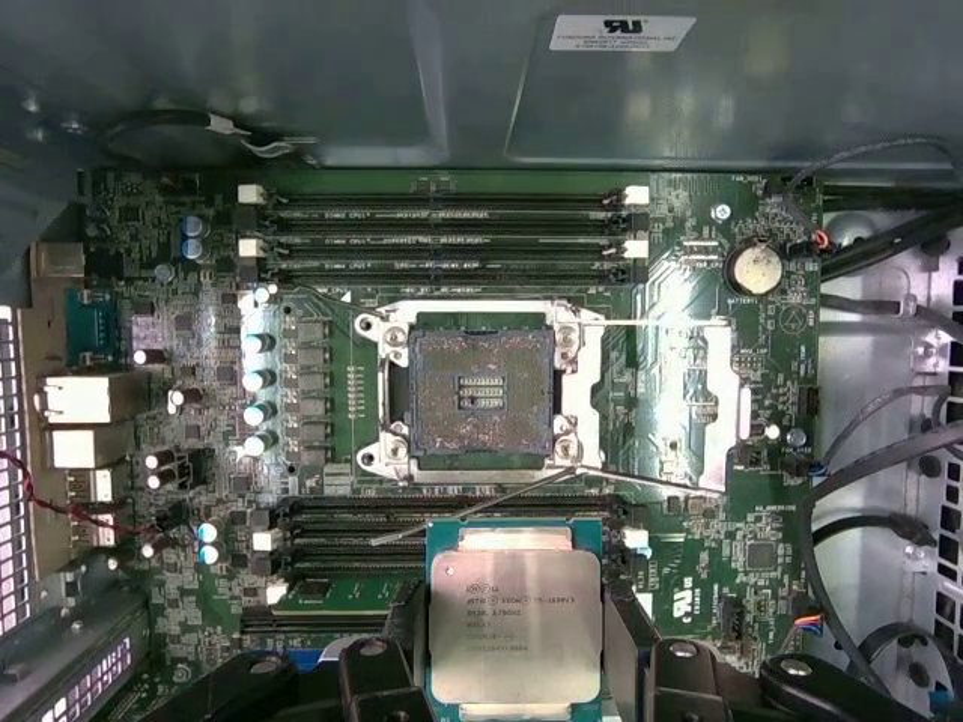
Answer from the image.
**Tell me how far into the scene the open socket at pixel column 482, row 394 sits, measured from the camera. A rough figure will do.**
247 mm

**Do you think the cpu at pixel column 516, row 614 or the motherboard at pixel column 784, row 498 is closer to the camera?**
The cpu

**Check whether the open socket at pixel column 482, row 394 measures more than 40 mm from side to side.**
Yep

